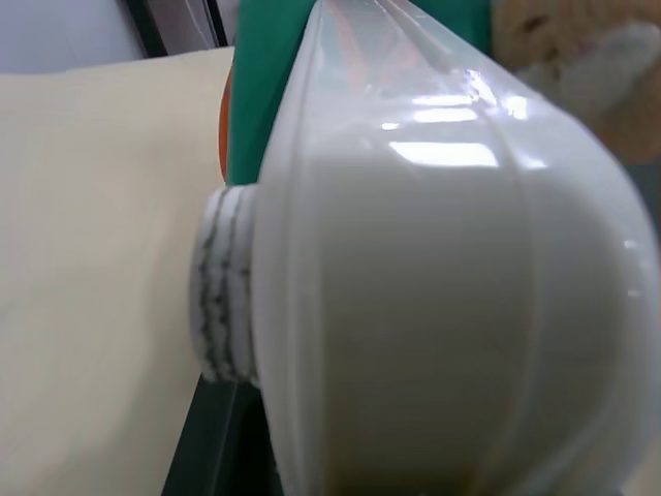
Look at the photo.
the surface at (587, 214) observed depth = 7 cm
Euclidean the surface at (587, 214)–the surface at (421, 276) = 3 cm
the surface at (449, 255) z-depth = 7 cm
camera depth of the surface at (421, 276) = 7 cm
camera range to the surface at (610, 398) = 7 cm
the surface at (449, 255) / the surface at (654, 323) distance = 4 cm
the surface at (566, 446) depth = 7 cm
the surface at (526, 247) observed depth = 7 cm
